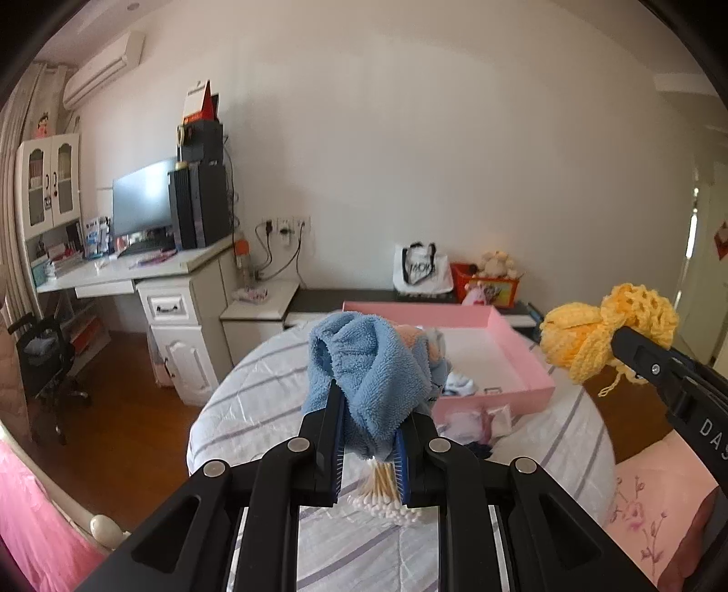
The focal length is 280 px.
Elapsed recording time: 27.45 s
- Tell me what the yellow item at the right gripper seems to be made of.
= It seems to be made of knitted or crocheted yarn.
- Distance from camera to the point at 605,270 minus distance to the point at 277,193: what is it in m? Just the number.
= 0.22
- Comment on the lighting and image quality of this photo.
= The room is lit fairly evenly, and the wide-angle view has curved distortion and dark corners.
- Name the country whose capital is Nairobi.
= Nairobi is the capital of Kenya.
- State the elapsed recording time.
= 27.45 s
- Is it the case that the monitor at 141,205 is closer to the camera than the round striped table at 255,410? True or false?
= False.
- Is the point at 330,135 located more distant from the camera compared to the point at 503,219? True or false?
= False.
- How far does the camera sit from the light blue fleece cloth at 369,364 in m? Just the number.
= 0.11
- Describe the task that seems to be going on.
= Grippers are picking up and handling soft fabric items, apparently to sort or tidy them around an open box.
